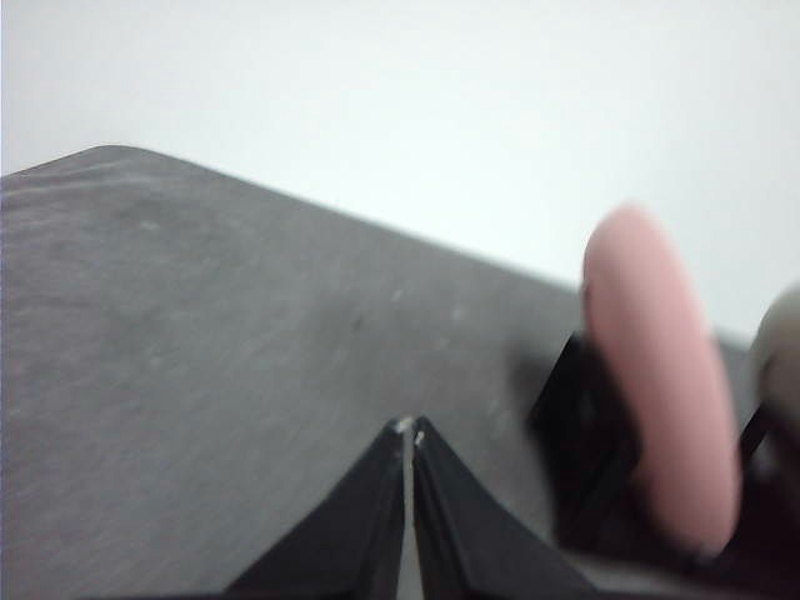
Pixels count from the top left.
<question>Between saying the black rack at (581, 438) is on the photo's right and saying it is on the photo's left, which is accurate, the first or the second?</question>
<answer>the first</answer>
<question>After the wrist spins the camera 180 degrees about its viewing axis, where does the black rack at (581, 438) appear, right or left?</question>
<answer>left</answer>
